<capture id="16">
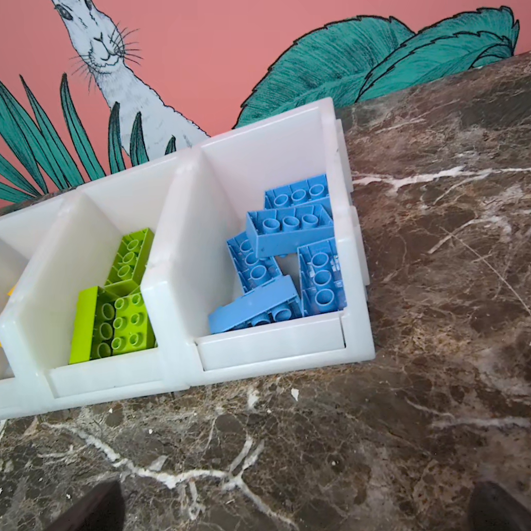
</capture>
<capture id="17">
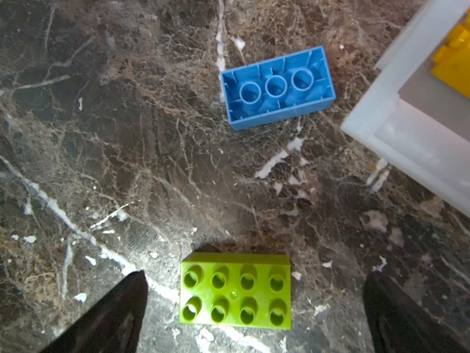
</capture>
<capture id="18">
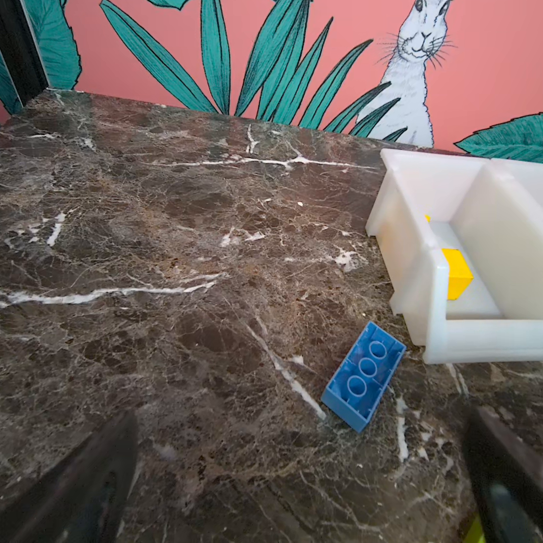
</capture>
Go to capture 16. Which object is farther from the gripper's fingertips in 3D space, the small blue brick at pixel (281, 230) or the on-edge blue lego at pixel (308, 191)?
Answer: the on-edge blue lego
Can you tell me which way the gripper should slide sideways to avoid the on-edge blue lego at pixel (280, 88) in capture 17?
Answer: left
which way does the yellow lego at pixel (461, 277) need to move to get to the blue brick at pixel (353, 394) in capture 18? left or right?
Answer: left
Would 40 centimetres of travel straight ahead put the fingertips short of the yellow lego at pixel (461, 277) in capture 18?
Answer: no
